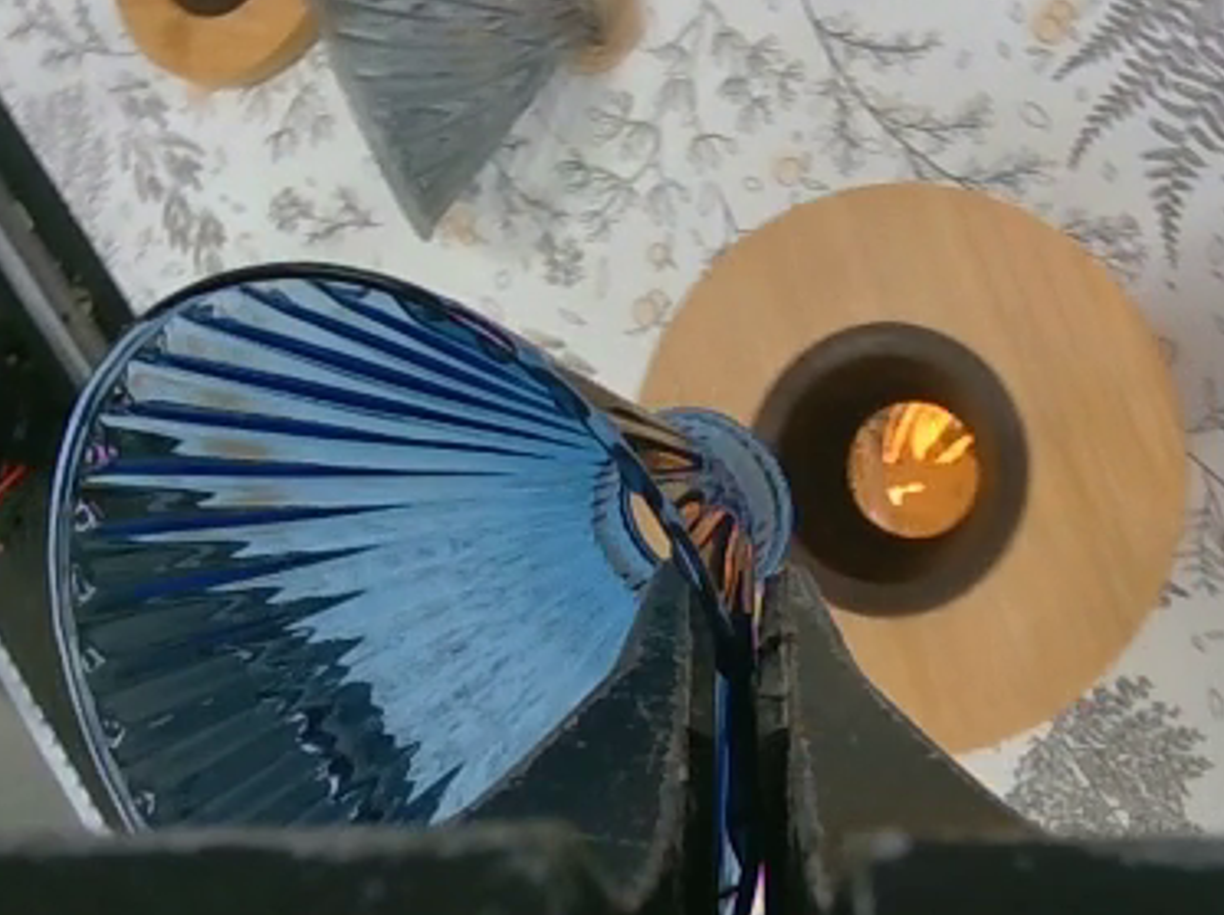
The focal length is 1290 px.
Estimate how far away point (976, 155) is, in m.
0.405
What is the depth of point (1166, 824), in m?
0.381
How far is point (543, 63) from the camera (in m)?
0.439
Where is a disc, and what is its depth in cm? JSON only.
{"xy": [930, 323], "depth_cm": 26.4}
